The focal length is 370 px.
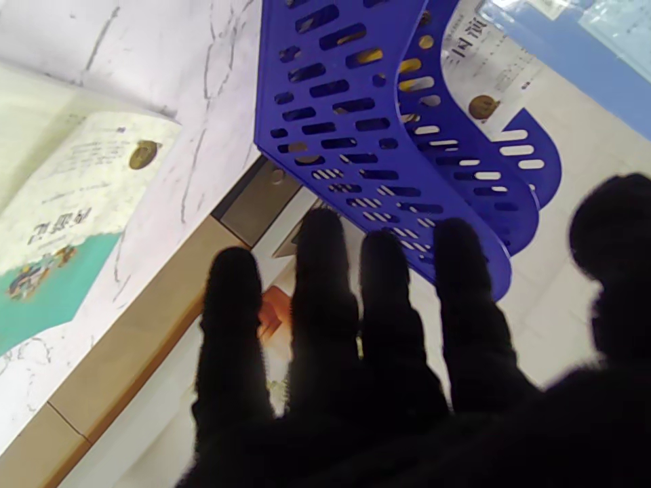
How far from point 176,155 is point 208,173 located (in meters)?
0.079

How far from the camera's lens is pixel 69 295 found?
36.5cm

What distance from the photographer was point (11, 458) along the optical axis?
536 millimetres

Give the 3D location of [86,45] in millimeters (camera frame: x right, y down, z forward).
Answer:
(-135, -113, 213)

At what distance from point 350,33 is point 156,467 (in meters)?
0.608

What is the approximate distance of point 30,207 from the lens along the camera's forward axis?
9.94 inches

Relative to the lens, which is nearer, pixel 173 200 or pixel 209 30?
pixel 209 30

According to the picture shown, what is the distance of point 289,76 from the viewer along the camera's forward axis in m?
0.325

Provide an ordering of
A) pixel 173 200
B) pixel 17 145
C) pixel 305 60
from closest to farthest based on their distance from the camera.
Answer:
1. pixel 17 145
2. pixel 305 60
3. pixel 173 200

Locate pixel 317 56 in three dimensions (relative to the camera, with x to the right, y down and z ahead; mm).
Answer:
(-6, -146, 288)

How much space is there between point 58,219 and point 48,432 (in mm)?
441

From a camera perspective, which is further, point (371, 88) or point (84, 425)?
point (84, 425)

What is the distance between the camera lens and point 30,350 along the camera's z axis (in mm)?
373

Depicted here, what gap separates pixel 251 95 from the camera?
1.278ft

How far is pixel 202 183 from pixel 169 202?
0.048 metres

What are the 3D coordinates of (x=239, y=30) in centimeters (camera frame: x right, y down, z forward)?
(-7.1, -17.7, 31.0)

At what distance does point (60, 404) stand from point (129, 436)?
0.111 meters

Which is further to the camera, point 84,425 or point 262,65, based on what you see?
point 84,425

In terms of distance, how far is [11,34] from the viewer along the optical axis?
18.0cm

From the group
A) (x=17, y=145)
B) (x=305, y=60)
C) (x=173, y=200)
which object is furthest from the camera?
(x=173, y=200)

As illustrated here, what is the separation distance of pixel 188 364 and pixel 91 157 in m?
0.396

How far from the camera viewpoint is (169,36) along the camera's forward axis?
0.846 ft

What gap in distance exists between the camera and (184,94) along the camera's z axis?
0.312 meters
